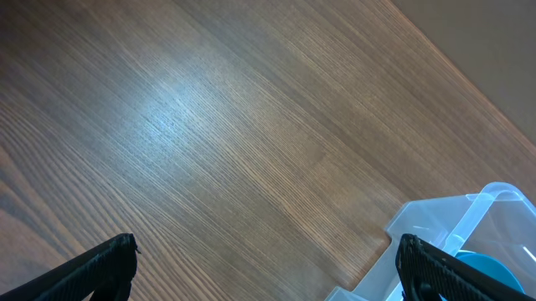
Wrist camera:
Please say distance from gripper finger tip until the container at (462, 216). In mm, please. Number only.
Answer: 257
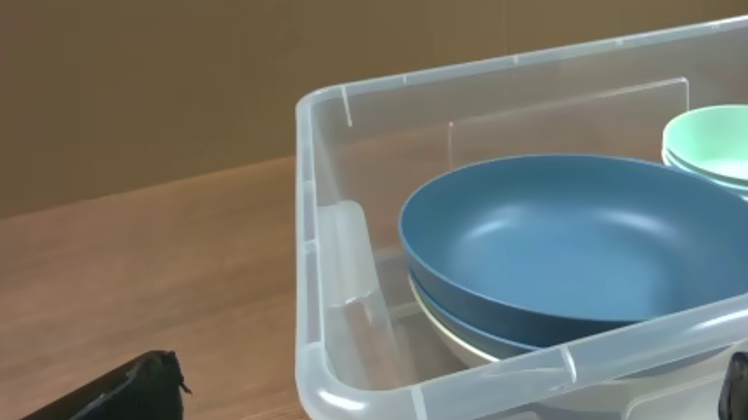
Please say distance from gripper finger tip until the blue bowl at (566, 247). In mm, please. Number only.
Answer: 286
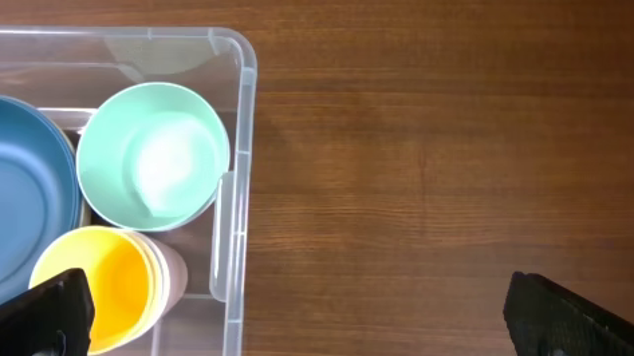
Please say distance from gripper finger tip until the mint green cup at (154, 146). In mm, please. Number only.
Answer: 327
